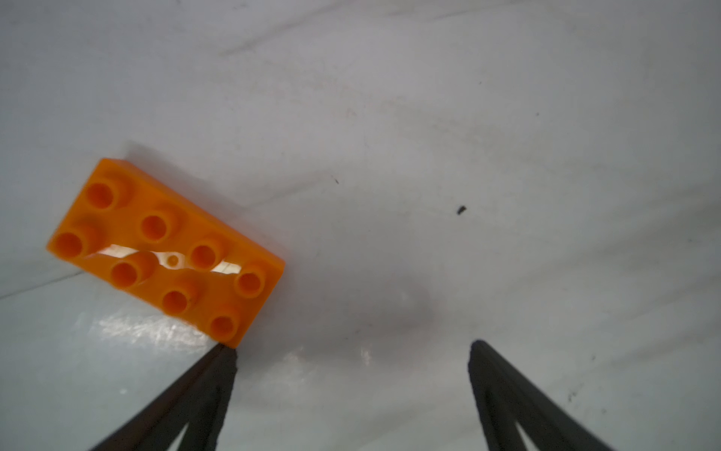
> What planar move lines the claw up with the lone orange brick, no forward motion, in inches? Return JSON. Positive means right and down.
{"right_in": -2, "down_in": -2}
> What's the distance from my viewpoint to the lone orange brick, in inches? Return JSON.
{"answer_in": 3}
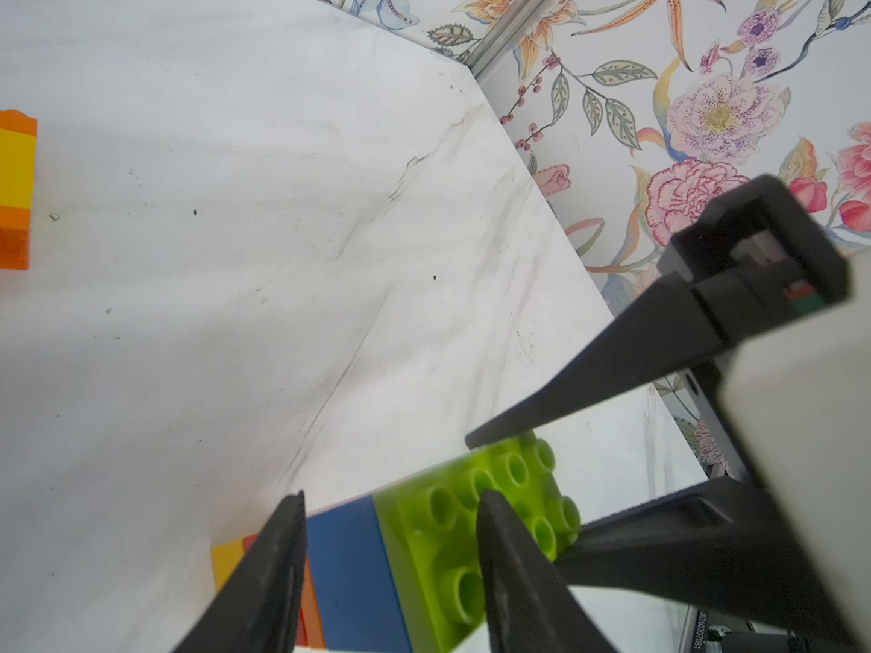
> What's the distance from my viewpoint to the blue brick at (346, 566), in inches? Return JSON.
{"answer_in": 4}
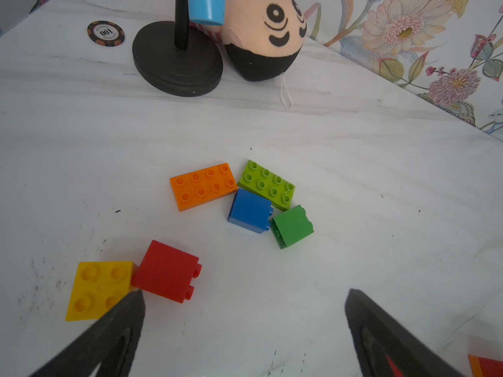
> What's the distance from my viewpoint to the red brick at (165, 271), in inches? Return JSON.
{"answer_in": 6}
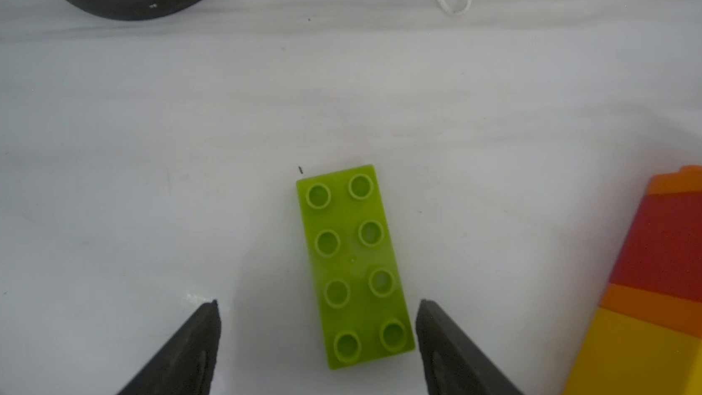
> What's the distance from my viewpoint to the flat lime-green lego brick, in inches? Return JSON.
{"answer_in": 4}
